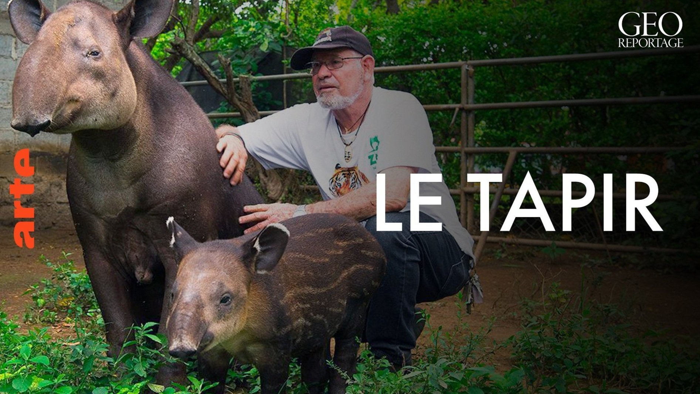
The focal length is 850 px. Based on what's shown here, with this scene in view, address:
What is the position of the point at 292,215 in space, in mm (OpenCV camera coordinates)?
(-255, 81, 3783)

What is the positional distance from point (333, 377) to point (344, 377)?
0.06m

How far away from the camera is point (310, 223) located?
3.44 m

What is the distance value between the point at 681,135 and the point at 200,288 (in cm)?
327

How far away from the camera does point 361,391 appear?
3117 mm

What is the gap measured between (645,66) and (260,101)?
4.34m

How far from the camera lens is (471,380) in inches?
133

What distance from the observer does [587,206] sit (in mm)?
8289

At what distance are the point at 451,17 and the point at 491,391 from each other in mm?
6733

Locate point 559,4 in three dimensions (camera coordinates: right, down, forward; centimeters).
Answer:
(225, -208, 914)

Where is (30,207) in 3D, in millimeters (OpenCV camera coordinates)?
(-3155, 106, 8383)

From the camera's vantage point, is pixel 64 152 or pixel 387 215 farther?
pixel 64 152

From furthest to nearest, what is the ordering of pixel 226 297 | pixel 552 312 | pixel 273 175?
pixel 273 175 → pixel 552 312 → pixel 226 297

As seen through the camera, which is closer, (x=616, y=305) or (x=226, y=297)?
(x=226, y=297)

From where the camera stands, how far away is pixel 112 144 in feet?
10.8

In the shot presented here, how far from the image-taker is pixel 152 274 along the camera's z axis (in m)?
3.45

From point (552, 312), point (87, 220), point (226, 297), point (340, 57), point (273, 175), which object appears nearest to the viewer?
point (226, 297)

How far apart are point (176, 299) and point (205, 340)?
0.58 feet

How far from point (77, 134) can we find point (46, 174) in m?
5.57

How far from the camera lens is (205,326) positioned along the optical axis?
8.74 feet

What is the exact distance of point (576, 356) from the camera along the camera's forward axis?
165 inches

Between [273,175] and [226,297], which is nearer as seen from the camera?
[226,297]

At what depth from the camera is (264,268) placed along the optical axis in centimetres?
297
